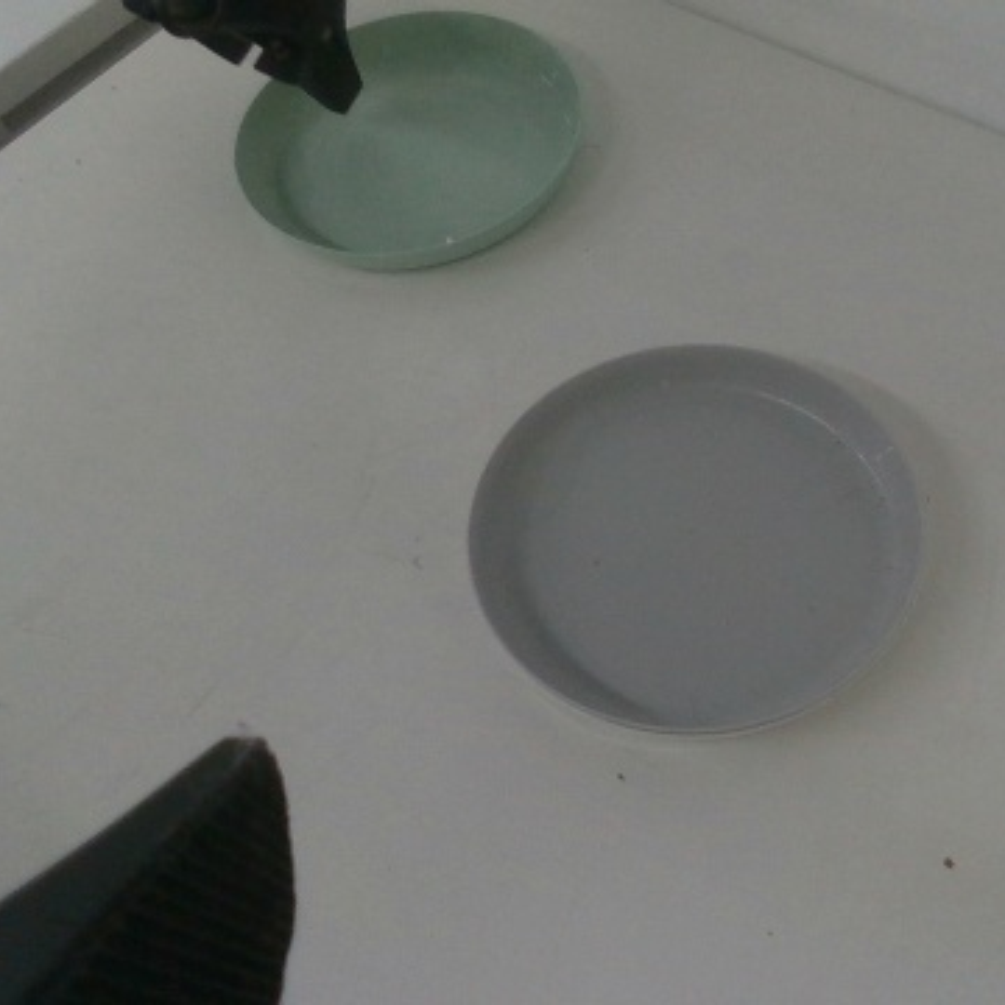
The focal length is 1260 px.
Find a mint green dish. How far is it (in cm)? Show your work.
Location: (400, 182)
Opposite edges: (283, 230), (554, 49)
Apparent size = √((554 - 283)² + (230 - 49)²) = 326 px
Actual size ≈ 18.0 cm
Distance from the camera = focal length × actual size / apparent size = 1260 × 18.0 / 326 = 69.6 cm
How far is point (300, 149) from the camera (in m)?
0.69
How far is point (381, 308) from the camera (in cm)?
62.6
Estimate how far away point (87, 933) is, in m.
0.08
